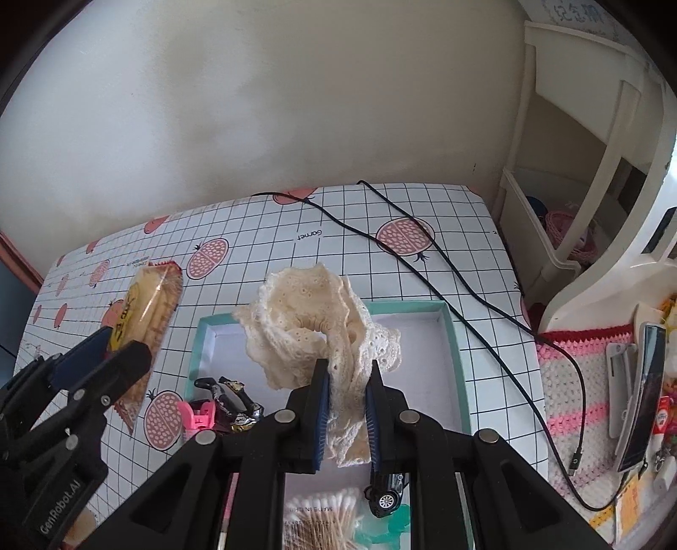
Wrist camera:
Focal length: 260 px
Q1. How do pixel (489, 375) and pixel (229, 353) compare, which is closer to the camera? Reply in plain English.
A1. It looks like pixel (489, 375) is nearer.

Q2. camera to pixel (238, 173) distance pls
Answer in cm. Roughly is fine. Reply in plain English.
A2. Looks like 38 centimeters.

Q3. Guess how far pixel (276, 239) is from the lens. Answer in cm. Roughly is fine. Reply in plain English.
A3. The depth is 30 centimeters.

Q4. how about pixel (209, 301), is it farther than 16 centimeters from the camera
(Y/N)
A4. Y.

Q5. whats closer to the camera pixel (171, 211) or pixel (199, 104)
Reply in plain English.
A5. That would be pixel (199, 104).

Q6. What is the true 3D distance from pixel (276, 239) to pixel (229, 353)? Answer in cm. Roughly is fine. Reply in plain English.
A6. My estimate is 15 centimeters.

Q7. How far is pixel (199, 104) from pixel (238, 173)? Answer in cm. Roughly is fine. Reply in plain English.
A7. Around 14 centimeters.

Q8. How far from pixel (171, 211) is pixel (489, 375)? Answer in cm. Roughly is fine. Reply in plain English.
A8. Around 58 centimeters, point to point.

